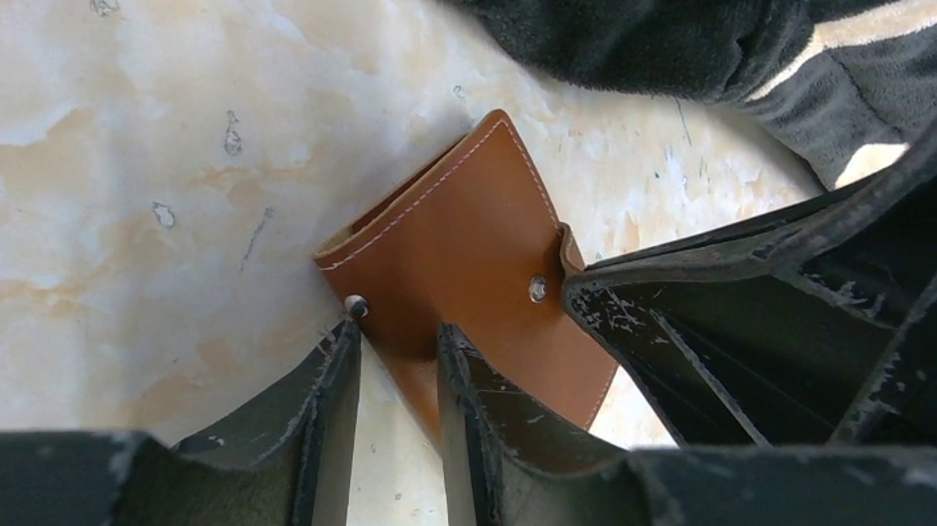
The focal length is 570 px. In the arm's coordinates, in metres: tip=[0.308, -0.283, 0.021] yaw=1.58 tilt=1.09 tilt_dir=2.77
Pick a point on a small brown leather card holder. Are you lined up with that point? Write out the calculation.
Small brown leather card holder: pixel (448, 255)
Where the gripper would land if lowered vertically: (393, 336)
Offset right in the picture: about 0.014 m
Offset up in the picture: about 0.022 m
Picture right, in the arm's axes = (cos(yaw), sin(yaw)) = (cos(1.58), sin(1.58)) = (-0.009, 1.000)
Picture up, in the arm's axes = (-sin(yaw), cos(yaw)) = (-1.000, -0.009)
Move = offset right * picture right + offset up * picture up = 0.014 * (-0.009, 1.000) + 0.022 * (-1.000, -0.009) = (-0.022, 0.014) m
Target = tip + move = (0.308, -0.283) + (-0.022, 0.014) = (0.286, -0.269) m
Distance to move = sqrt((-0.022)^2 + 0.014^2) = 0.026 m
Lined up (within 0.02 m)? 0.026 >= 0.02, so no
